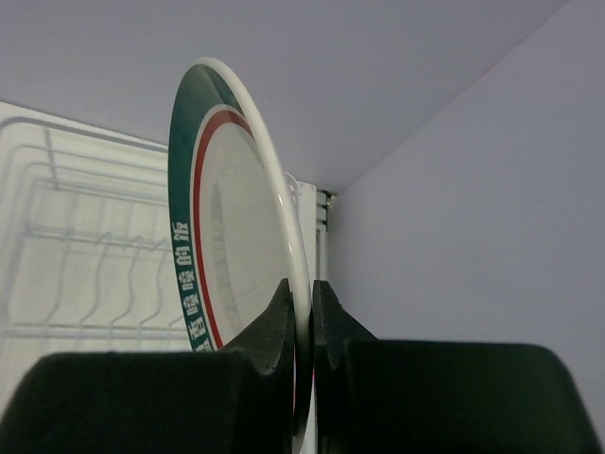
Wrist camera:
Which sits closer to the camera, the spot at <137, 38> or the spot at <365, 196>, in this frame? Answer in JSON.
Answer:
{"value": "spot at <137, 38>"}
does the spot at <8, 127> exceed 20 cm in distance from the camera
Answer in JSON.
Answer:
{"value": true}
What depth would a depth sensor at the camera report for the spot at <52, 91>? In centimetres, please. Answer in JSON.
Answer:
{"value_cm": 43.9}
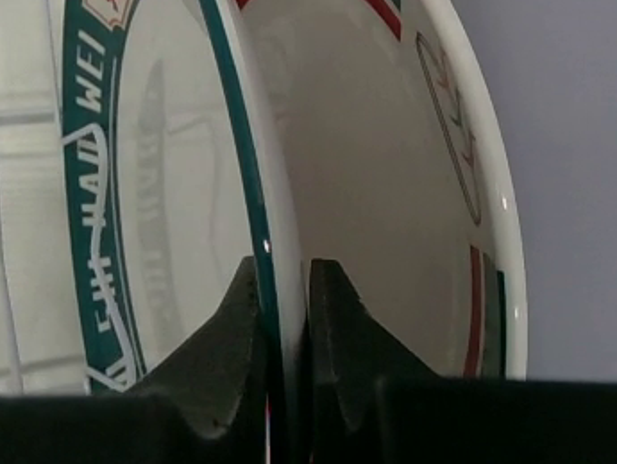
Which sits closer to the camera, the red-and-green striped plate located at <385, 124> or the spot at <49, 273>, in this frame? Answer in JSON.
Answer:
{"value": "red-and-green striped plate located at <385, 124>"}
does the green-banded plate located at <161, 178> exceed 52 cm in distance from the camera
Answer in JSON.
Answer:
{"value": false}
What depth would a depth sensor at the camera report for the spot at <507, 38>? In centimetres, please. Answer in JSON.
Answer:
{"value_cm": 33.5}
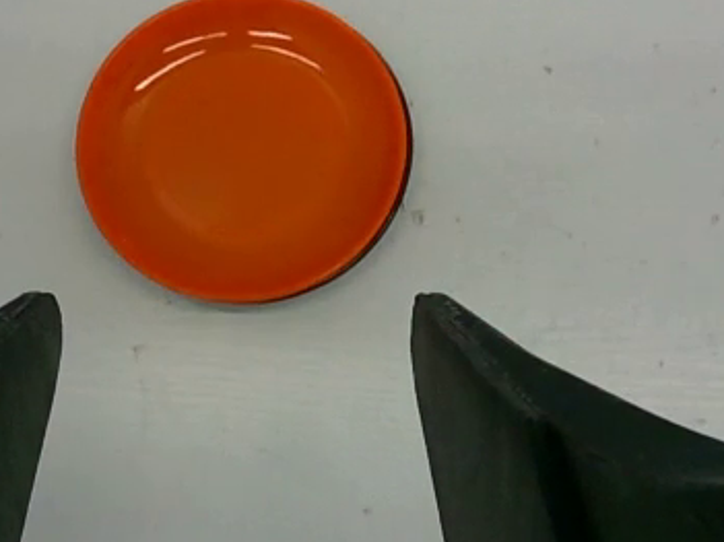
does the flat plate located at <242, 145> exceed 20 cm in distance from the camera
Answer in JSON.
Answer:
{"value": true}
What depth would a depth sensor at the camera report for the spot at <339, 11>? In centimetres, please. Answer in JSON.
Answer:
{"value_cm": 39.9}
